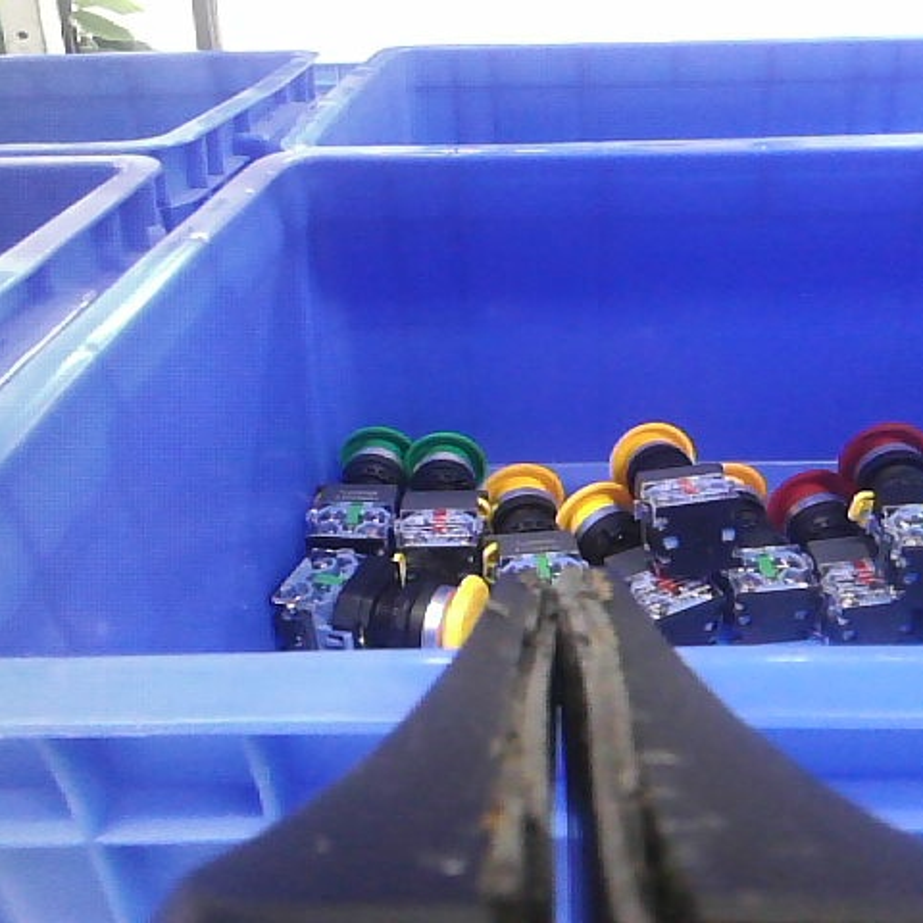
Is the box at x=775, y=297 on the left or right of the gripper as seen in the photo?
Right
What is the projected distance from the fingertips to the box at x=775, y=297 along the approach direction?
32.5 cm
